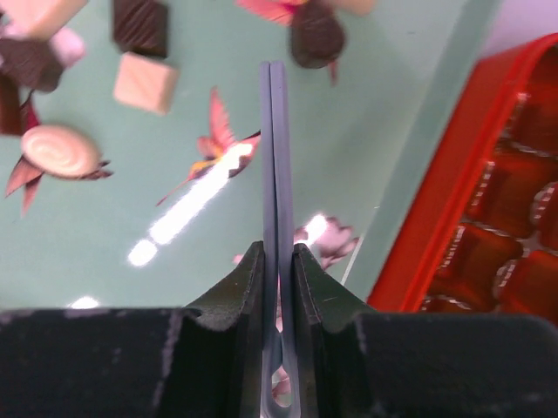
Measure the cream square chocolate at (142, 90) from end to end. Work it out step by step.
Actual span ≈ 2.5 cm
Opposite edges: (138, 107), (152, 60)
Span in pixels = √((152 - 138)² + (107 - 60)²) = 49 px
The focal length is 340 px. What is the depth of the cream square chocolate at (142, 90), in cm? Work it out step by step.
Depth = focal length × actual span / span in pixels = 340 × 2.5 / 49 = 17.3 cm
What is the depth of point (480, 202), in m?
0.198
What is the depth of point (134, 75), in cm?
17.3
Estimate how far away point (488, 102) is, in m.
0.155
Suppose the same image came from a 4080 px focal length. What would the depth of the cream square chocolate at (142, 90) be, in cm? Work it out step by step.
Depth = focal length × actual span / span in pixels = 4080 × 2.5 / 49 = 208.2 cm
